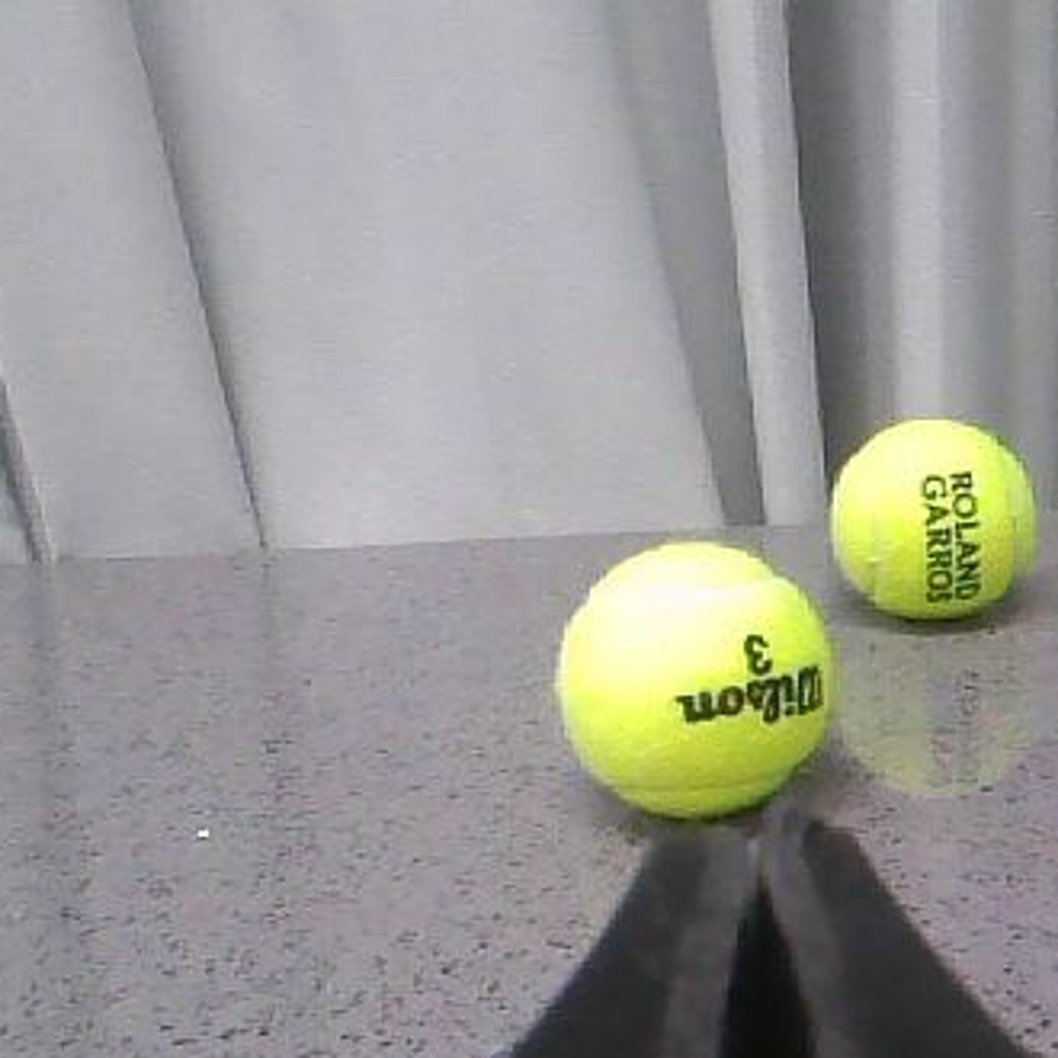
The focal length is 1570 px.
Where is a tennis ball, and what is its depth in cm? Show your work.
Position in the image: (694, 674)
Edges: (612, 790), (774, 574)
Size in the image = √((774 − 612)² + (790 − 574)²) = 270 px
Real size ≈ 6.6 cm
Distance from the camera = focal length × real size ÷ size in the image = 1570 × 6.6 ÷ 270 = 38.4 cm
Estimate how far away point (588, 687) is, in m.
0.378
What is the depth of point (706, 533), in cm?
66.9
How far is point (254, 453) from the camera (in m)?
0.678
